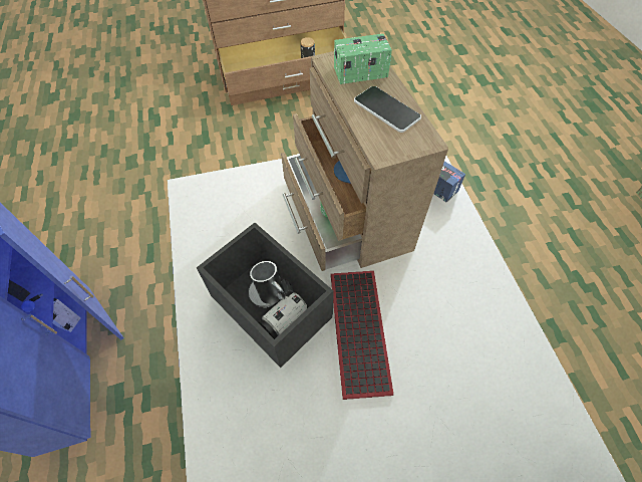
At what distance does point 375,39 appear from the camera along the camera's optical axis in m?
1.052

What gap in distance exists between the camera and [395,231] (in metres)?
1.182

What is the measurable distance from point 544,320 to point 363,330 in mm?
1167

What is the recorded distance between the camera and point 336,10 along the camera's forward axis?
2534 mm

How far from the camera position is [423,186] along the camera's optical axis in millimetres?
1045

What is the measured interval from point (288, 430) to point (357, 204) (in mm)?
623

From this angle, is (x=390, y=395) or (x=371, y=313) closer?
(x=390, y=395)

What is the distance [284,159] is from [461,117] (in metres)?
1.695

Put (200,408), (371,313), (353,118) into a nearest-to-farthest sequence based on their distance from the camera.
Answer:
(353,118), (200,408), (371,313)

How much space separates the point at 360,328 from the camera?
3.858 ft

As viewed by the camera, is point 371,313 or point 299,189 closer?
point 371,313

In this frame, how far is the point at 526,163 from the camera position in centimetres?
243.1

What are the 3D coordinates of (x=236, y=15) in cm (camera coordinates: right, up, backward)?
(-47.3, 125.6, -238.8)

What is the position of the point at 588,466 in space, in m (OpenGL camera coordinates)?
(0.626, -0.528, -1.003)

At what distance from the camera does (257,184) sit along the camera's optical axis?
1.476 m

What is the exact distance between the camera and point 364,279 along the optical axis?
125.4 cm

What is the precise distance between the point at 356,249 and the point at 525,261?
123.2 cm
